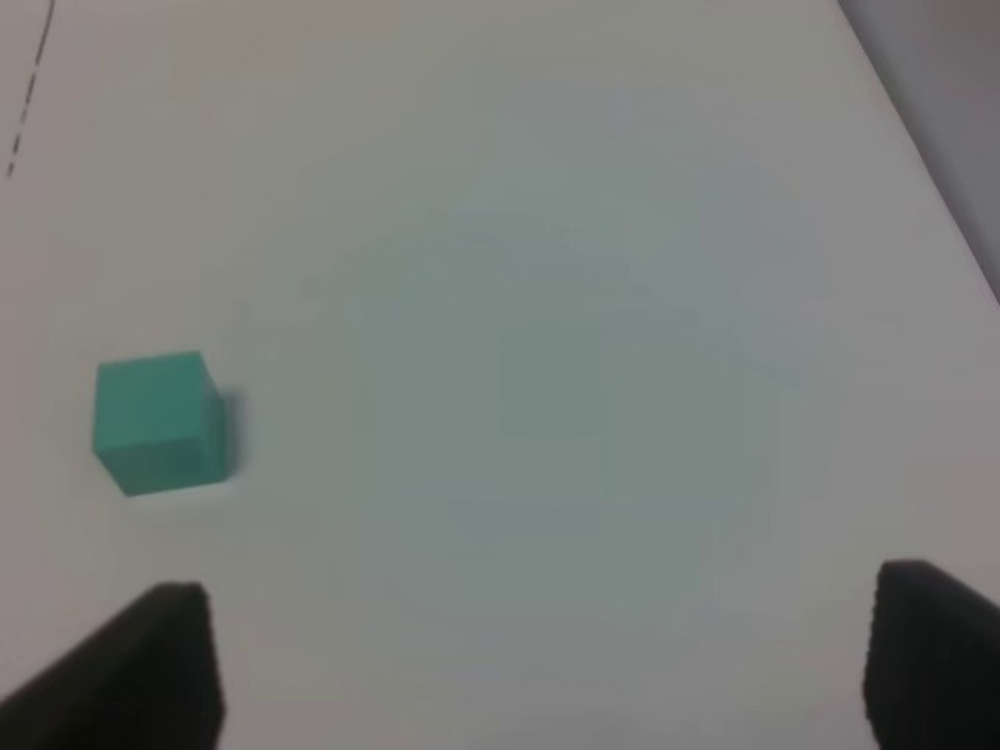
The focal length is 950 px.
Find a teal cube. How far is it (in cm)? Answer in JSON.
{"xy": [153, 421], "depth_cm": 37.7}
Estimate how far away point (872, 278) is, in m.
0.48
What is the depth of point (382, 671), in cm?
35.9
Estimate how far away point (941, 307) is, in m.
0.47
